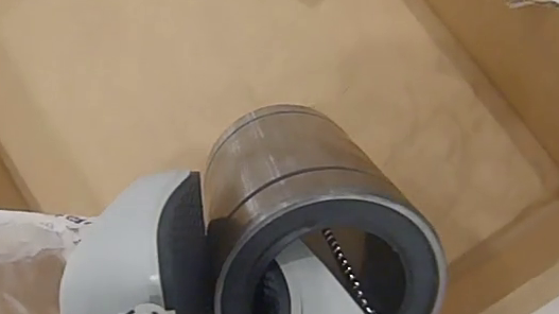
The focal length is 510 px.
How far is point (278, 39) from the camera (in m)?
0.225
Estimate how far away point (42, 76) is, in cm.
25.4
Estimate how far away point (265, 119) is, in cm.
15.3
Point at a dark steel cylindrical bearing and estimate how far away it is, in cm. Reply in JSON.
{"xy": [283, 175], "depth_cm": 12.2}
